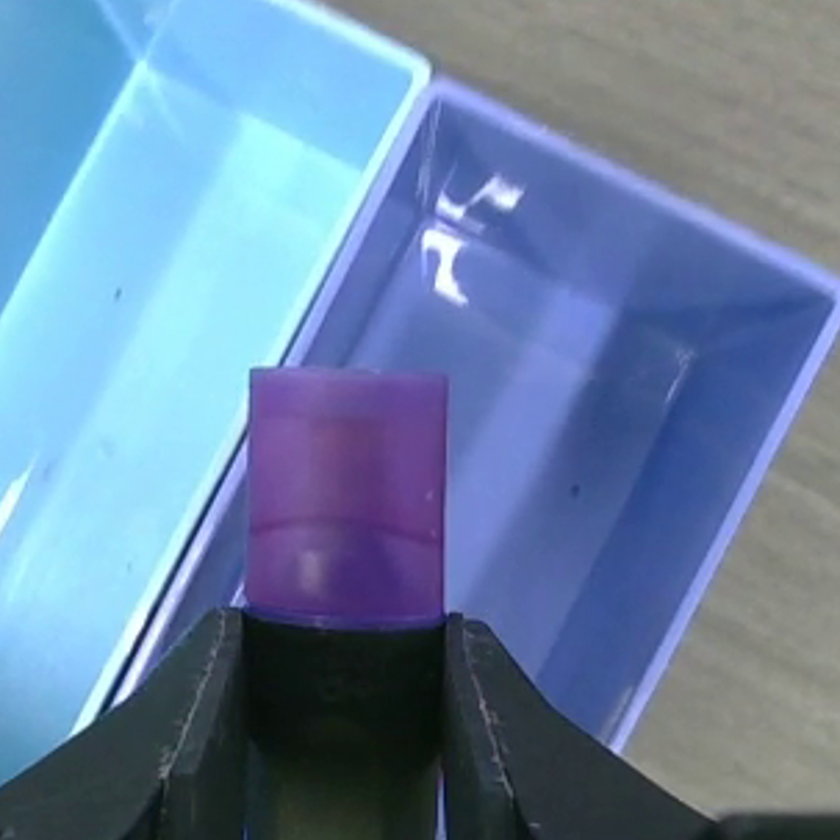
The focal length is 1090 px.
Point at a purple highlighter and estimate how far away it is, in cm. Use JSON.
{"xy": [347, 458], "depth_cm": 13.4}
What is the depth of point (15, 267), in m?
0.233
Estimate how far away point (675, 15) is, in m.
0.237
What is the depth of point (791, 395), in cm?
16.5
